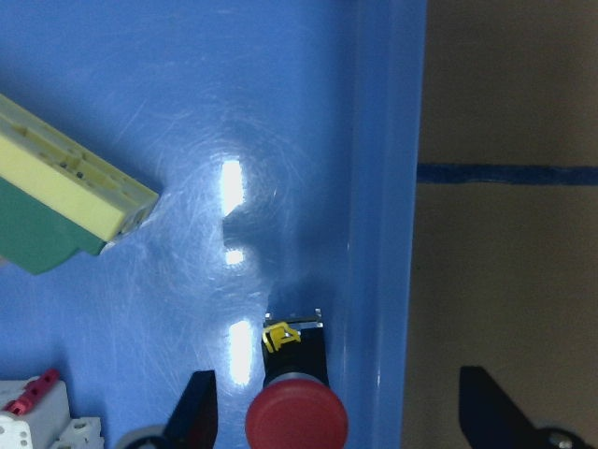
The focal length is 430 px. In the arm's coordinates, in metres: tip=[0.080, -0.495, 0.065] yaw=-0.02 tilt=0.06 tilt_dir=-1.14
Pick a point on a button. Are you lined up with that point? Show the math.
Button: at (296, 416)
Where the gripper would land: (326, 336)
Offset right in the image: about -0.014 m
Offset up in the image: about -0.010 m
Image right, in the arm's axes = (cos(yaw), sin(yaw)) = (cos(-0.02), sin(-0.02)) = (1.000, -0.020)
Image up, in the arm's axes = (-sin(yaw), cos(yaw)) = (0.020, 1.000)
Move = offset right * image right + offset up * image up = -0.014 * (1.000, -0.020) + (-0.010) * (0.020, 1.000) = (-0.014, -0.010) m
Target = tip + move = (0.080, -0.495) + (-0.014, -0.010) = (0.066, -0.505) m
Length of the move = sqrt((-0.014)^2 + (-0.010)^2) = 0.017 m
Lined up (within 0.02 m)? 0.017 < 0.02, so yes
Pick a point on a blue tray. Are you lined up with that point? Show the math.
Blue tray: at (281, 93)
Where the gripper would land: (326, 336)
Offset right in the image: about -0.018 m
Offset up in the image: about 0.112 m
Image right, in the arm's axes = (cos(yaw), sin(yaw)) = (cos(-0.02), sin(-0.02)) = (1.000, -0.020)
Image up, in the arm's axes = (-sin(yaw), cos(yaw)) = (0.020, 1.000)
Move = offset right * image right + offset up * image up = -0.018 * (1.000, -0.020) + 0.112 * (0.020, 1.000) = (-0.016, 0.112) m
Target = tip + move = (0.080, -0.495) + (-0.016, 0.112) = (0.064, -0.383) m
Length of the move = sqrt((-0.016)^2 + 0.112^2) = 0.113 m
Lined up (within 0.02 m)? 0.113 >= 0.02, so no
